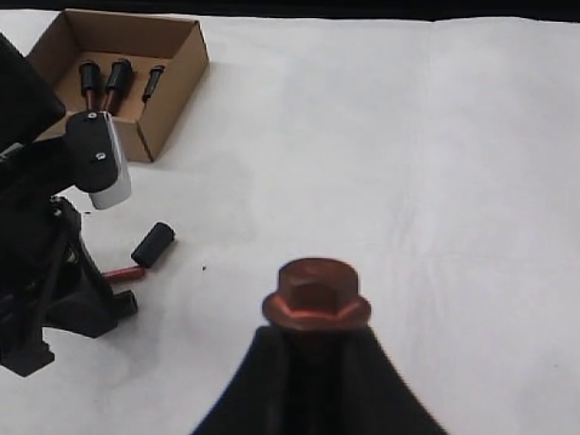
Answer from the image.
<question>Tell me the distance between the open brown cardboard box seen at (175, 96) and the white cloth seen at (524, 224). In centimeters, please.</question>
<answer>32.2 cm.</answer>
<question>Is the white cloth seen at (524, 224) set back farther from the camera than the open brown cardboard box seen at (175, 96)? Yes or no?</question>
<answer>No.</answer>
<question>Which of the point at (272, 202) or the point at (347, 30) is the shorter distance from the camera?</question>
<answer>The point at (272, 202).</answer>
